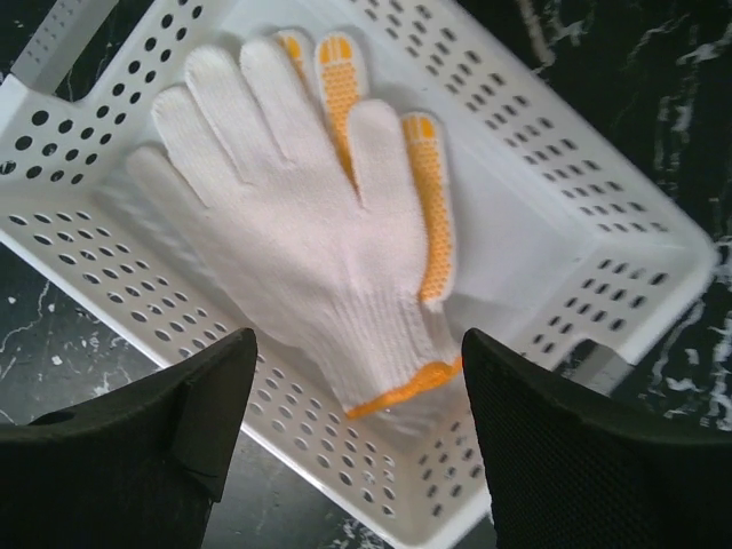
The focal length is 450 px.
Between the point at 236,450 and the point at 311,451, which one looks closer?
the point at 311,451

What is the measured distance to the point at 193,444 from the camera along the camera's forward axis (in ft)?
0.306

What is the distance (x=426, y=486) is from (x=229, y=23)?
0.956 ft

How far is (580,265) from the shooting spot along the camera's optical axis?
0.281 meters

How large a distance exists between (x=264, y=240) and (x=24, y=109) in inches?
5.04

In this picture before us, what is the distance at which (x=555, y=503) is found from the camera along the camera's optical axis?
0.252 feet

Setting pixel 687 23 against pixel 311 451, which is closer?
pixel 311 451

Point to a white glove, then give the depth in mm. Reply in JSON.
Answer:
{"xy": [297, 229], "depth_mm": 267}

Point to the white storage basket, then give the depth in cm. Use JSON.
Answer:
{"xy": [538, 149], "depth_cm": 23.6}

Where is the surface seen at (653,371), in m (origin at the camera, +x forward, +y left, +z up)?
(0.296, -0.191, -0.061)

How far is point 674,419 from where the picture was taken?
0.986ft

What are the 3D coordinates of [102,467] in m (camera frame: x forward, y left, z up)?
(0.061, 0.037, -0.026)

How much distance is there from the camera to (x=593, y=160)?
0.671ft

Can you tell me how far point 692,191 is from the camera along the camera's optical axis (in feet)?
0.915

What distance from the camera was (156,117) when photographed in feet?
0.873

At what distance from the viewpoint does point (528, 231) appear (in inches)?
11.03

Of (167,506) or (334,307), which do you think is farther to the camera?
(334,307)

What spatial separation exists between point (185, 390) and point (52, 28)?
0.630 feet

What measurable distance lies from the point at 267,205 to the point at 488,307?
0.152 m
